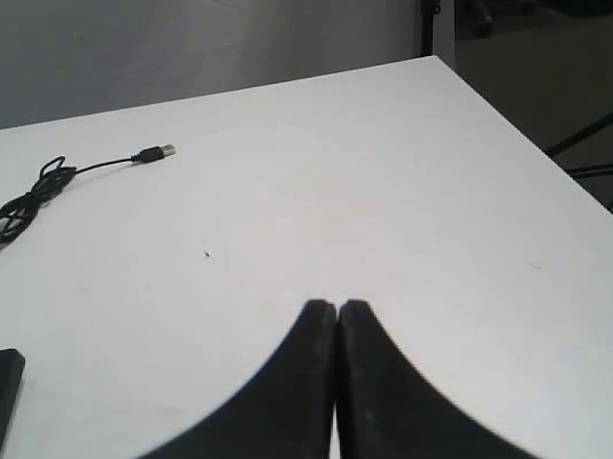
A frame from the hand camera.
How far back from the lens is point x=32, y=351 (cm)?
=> roughly 36.2 centimeters
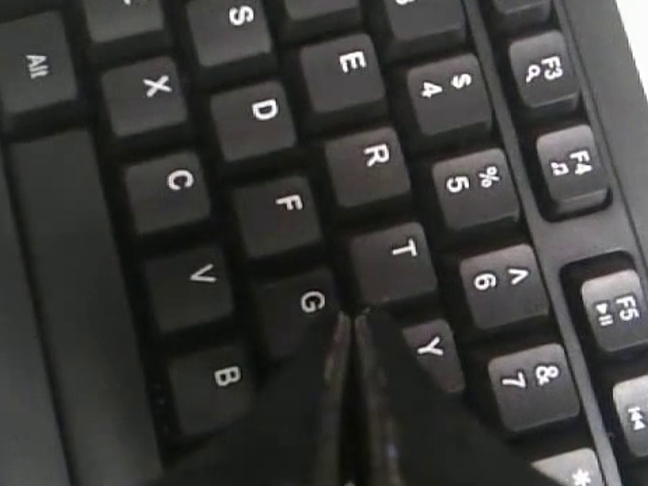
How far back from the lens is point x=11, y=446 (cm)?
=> roughly 13.0 centimeters
